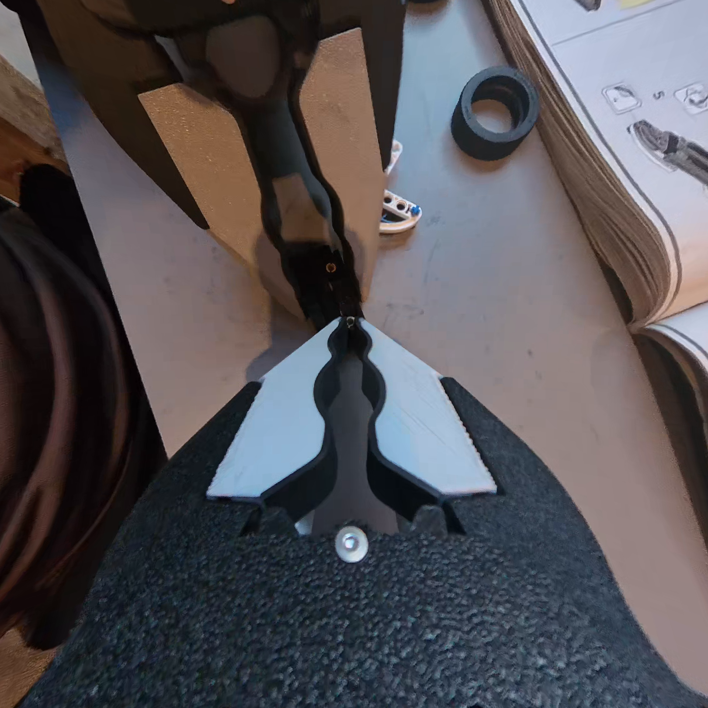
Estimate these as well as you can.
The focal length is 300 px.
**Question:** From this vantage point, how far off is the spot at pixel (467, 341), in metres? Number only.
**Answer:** 0.17

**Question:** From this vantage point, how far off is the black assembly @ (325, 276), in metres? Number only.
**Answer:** 0.16

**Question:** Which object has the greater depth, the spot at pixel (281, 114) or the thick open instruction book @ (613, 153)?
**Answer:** spot at pixel (281, 114)

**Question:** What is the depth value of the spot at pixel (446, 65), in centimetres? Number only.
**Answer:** 17

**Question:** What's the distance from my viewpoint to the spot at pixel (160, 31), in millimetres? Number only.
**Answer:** 81

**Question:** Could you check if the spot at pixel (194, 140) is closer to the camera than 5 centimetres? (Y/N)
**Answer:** N

